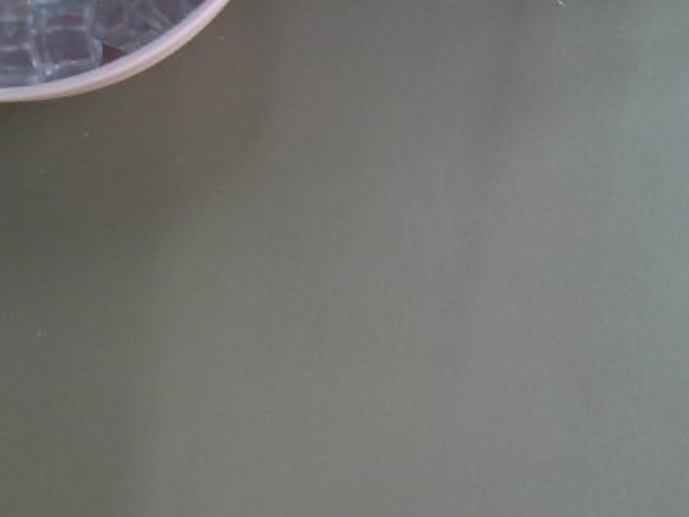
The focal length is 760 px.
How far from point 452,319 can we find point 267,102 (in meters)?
0.12

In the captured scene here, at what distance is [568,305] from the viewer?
34.1 centimetres

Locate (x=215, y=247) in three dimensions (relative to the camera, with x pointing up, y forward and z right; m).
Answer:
(0.005, 0.326, -0.056)

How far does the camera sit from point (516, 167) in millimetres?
339

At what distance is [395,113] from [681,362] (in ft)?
0.56

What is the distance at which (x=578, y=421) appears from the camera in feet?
1.12

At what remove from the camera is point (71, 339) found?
0.32m

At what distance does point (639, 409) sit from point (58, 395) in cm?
25.6

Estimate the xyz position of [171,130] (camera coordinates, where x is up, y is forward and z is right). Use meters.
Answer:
(0.055, 0.324, -0.075)

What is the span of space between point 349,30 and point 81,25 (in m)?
0.12

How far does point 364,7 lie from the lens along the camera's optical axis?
33.2 cm

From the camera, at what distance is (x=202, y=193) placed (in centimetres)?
32.5

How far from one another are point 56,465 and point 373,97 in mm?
211

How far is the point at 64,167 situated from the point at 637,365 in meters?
0.27

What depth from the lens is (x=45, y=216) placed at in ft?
1.05

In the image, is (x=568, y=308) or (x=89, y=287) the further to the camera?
(x=568, y=308)

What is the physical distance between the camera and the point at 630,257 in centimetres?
34.4

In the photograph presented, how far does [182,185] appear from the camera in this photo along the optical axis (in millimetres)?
324

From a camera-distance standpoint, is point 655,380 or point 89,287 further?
point 655,380

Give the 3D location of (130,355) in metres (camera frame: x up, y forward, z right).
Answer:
(-0.042, 0.323, -0.093)
